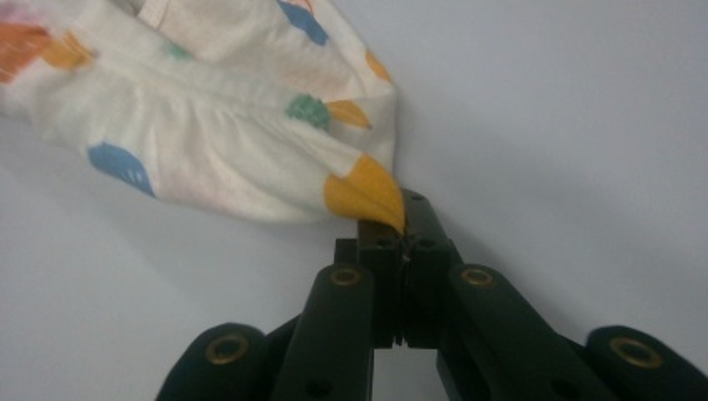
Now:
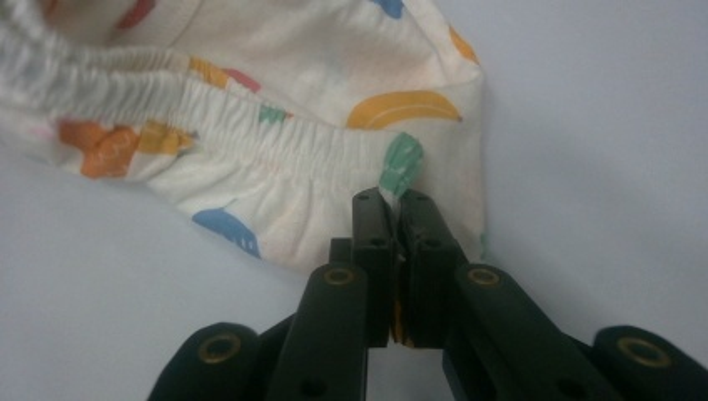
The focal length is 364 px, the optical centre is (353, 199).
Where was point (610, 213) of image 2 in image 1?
[512, 205]
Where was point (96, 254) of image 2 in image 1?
[56, 266]
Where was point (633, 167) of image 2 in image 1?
[532, 165]
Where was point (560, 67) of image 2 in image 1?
[469, 82]
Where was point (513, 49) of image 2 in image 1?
[429, 68]
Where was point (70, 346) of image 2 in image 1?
[29, 351]
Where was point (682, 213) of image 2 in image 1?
[574, 202]
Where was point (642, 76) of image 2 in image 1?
[539, 86]
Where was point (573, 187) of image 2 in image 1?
[480, 185]
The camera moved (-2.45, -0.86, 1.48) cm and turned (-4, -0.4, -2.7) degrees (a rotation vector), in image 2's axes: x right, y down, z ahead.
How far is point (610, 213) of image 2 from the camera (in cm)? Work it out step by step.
In image 1: (512, 205)
Lens distortion: small
Corrected for the turn = (512, 205) rotated by (4, 0.4, 2.7) degrees = (515, 187)
Shift in x = 515 - 610 = -95 px
Pixels from centre = 515 - 353 = 162 px
Depth = (focal length · move right - pixels from centre · move ahead) / shift = (364 · (-2.45) - 162 · 1.48) / (-95) = (-891.8 - 239.76) / (-95) = -1131.56 / (-95) = 11.9 cm
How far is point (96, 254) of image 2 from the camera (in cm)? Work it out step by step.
In image 1: (56, 266)
Lens distortion: small
Corrected for the turn = (56, 266) rotated by (4, 0.4, 2.7) degrees = (61, 226)
Shift in x = 61 - 96 = -35 px
Pixels from centre = 61 - 353 = -292 px
Depth = (focal length · move right - pixels from centre · move ahead) / shift = (364 · (-2.45) - (-292) · 1.48) / (-35) = (-891.8 - (-432.16)) / (-35) = -459.64 / (-35) = 13.1 cm
